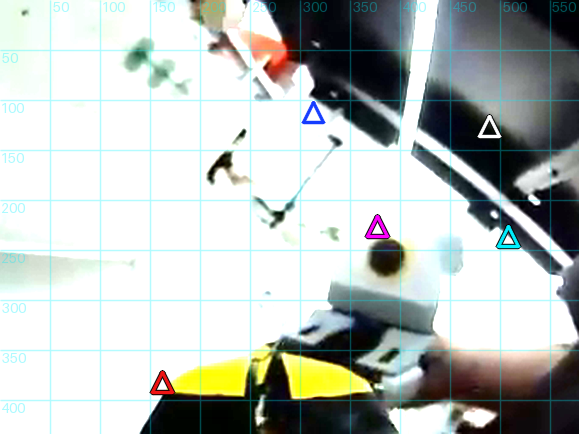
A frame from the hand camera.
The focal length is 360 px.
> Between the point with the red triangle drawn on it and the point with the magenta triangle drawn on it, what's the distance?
around 0.37 m
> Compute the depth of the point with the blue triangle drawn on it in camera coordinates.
around 5.43 m
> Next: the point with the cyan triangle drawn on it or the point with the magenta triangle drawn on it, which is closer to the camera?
the point with the magenta triangle drawn on it
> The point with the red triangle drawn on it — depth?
around 0.42 m
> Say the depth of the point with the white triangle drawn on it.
around 3.43 m
